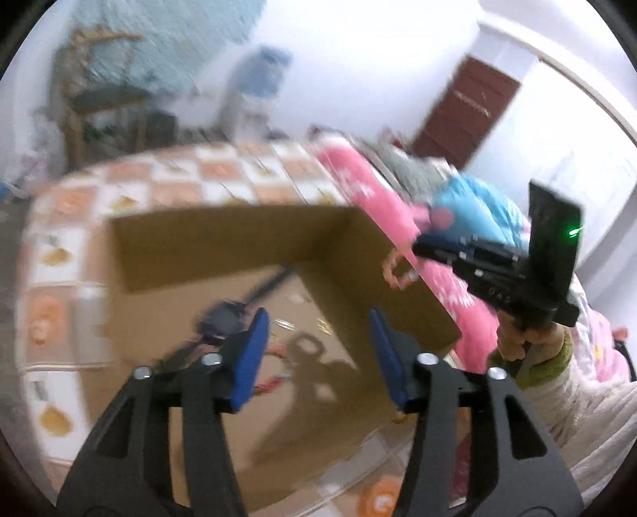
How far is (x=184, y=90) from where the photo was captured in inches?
45.62

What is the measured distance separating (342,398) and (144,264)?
25.2 cm

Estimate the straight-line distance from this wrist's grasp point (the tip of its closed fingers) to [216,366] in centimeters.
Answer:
7.1

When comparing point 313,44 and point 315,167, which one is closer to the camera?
point 315,167

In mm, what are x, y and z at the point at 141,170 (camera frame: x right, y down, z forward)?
(-325, -151, 338)

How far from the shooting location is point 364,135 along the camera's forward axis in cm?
227.3

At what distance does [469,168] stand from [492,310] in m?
2.324

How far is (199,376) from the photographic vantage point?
0.063 metres

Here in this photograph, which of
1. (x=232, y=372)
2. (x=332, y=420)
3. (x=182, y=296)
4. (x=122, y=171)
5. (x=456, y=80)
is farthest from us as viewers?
(x=456, y=80)

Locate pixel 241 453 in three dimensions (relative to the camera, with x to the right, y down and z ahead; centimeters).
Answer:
(-7.1, 18.0, 15.6)

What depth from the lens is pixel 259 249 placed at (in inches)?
11.19

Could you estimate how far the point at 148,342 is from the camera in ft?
0.609

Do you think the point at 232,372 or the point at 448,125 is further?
the point at 448,125

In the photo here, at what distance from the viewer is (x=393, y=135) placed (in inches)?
46.83

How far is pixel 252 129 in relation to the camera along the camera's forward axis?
1.495 meters

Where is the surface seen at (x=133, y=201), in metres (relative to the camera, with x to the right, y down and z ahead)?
(-0.286, -0.080, 0.287)

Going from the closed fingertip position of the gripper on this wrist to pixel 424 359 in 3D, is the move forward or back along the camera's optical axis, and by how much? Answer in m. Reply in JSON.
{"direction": "back", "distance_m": 0.058}

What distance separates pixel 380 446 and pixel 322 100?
83.26 inches

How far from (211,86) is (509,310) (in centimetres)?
186.2

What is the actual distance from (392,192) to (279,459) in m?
0.637

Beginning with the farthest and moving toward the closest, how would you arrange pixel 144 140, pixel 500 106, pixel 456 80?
pixel 456 80 → pixel 500 106 → pixel 144 140

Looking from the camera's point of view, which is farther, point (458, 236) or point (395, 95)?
point (395, 95)

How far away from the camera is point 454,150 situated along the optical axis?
2249 mm

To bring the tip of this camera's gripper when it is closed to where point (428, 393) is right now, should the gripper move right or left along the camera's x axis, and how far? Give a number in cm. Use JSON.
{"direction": "right", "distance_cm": 3.3}

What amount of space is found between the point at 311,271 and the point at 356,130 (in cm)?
221.9

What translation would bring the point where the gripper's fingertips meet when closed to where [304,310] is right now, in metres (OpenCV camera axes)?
(-0.020, 0.038, 0.171)

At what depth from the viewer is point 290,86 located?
4.893 ft
